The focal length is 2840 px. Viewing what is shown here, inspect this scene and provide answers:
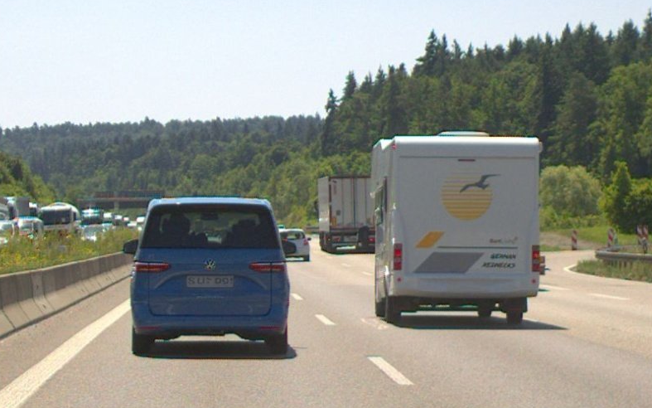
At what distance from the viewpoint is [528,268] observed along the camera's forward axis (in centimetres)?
4306

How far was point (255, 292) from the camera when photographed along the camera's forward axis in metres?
31.9

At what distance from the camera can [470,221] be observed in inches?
1698

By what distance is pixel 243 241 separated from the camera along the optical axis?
3188cm

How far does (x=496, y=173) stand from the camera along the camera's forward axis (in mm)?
43164

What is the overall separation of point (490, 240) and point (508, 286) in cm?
74

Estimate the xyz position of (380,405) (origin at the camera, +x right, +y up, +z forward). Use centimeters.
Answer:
(44, -162, 2293)

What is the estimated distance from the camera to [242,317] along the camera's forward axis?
31807 millimetres

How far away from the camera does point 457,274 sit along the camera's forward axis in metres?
43.0

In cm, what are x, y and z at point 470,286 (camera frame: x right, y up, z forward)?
(220, -124, 4311)

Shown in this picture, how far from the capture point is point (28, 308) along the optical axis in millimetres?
40135

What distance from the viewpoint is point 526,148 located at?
43.2 metres

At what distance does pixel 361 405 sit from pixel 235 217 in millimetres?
9300

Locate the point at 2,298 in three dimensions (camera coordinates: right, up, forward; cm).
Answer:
(-418, -121, 3652)
